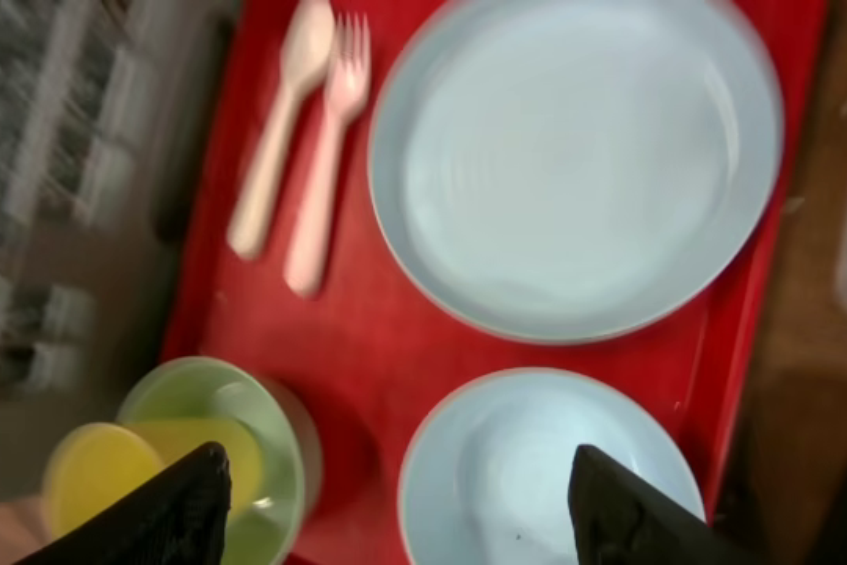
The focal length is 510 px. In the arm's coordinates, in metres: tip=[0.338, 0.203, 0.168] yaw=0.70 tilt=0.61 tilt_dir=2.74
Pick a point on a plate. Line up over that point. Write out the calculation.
Plate: pixel (576, 138)
Where the gripper would land: (492, 391)
Gap right in the picture ≈ 0.040 m
Gap up in the picture ≈ 0.123 m
Picture right, in the arm's axes = (cos(yaw), sin(yaw)) = (cos(0.70), sin(0.70)) = (0.765, 0.644)
Picture up, in the arm's axes = (-sin(yaw), cos(yaw)) = (-0.644, 0.765)
Move = gap right × picture right + gap up × picture up = 0.040 × (0.765, 0.644) + 0.123 × (-0.644, 0.765) = (-0.049, 0.120) m
Target = tip + move = (0.338, 0.203) + (-0.049, 0.120) = (0.289, 0.323) m
Length of the move = √((-0.049)² + 0.120²) = 0.130 m
Lined up to begin with (within 0.02 m)? 0.130 ≥ 0.02, so no
